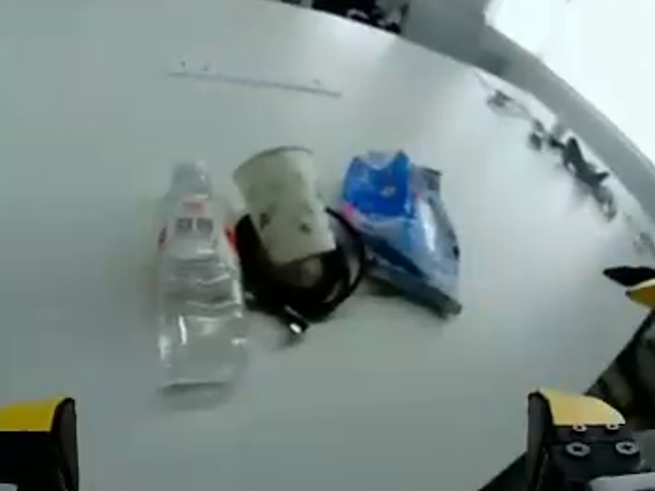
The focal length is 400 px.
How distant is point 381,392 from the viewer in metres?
0.283

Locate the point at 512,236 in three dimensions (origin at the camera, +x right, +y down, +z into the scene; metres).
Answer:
(0.274, -0.012, 0.543)

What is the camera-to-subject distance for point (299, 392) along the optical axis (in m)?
0.257

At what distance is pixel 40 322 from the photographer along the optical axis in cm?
20.5

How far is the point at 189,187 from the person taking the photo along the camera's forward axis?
0.941 ft

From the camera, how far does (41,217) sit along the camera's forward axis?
0.255 meters

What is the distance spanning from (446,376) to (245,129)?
0.344m

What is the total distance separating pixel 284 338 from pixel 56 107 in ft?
1.154

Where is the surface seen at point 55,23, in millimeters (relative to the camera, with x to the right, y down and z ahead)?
(-455, -379, 476)

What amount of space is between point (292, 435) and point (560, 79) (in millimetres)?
2611

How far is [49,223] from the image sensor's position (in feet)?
0.838

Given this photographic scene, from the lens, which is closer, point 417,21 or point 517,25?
point 417,21

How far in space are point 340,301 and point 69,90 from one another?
392mm

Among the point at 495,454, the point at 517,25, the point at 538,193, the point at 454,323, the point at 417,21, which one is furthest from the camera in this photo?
the point at 517,25

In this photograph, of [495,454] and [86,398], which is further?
[495,454]

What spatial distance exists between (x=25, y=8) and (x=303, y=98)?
0.581 metres

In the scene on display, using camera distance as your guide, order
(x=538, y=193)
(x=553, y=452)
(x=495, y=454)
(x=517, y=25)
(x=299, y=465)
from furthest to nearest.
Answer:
1. (x=517, y=25)
2. (x=538, y=193)
3. (x=495, y=454)
4. (x=299, y=465)
5. (x=553, y=452)

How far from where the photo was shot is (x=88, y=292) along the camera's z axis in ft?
0.776

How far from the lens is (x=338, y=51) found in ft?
2.718

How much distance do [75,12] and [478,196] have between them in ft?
2.568

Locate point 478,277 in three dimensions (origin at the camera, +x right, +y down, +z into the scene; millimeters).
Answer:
(175, 37, 436)

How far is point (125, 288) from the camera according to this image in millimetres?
253
